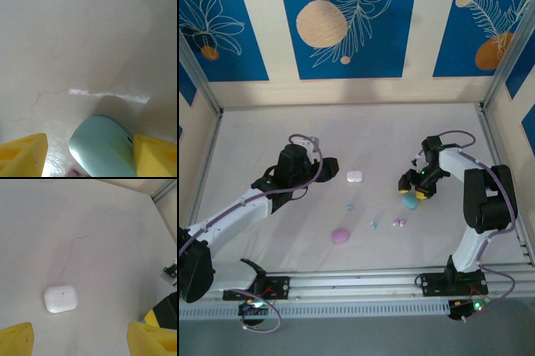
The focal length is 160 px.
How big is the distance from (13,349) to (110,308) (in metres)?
0.293

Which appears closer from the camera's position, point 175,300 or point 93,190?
point 175,300

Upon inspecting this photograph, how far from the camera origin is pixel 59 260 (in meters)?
0.325

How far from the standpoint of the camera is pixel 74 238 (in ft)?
1.222

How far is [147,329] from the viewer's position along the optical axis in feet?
0.262

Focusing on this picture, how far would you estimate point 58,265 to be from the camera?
0.318 meters

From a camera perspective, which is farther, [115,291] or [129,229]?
[129,229]

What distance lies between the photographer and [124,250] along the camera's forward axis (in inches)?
17.87

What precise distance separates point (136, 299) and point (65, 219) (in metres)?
0.258

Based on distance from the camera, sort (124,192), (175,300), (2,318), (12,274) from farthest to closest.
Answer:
(124,192) → (175,300) → (12,274) → (2,318)

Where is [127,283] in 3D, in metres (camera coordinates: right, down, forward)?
(0.095, 0.039, 0.405)

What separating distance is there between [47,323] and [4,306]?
7.2cm

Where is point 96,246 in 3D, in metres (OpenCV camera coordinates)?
(0.020, -0.052, 0.402)

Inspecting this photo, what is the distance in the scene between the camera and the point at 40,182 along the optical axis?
0.388 meters

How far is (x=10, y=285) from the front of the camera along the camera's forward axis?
252 millimetres

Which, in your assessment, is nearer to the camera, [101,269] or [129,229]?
[101,269]

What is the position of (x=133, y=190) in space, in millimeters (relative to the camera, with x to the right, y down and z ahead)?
(188, -320, 689)

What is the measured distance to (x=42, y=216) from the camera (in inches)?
13.71

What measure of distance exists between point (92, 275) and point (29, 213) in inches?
7.39

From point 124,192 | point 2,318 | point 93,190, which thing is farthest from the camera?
point 124,192

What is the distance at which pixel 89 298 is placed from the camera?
326 millimetres

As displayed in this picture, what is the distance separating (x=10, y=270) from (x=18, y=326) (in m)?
0.208

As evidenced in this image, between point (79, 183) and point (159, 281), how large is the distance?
37.1 cm
